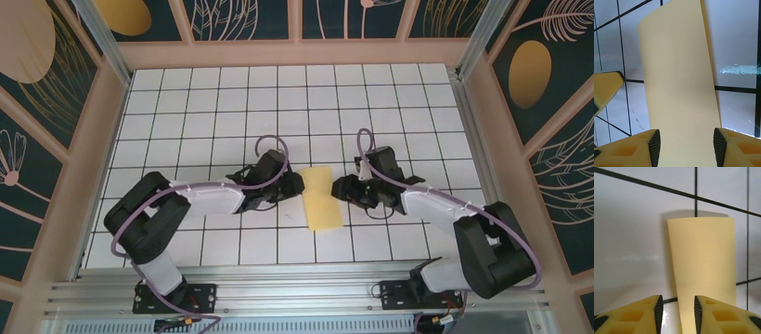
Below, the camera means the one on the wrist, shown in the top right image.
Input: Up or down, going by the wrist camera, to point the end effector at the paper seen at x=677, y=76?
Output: up
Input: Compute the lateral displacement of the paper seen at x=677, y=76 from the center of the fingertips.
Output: 1 centimetre to the left
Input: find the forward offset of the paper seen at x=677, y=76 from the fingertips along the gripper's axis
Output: approximately 7 centimetres
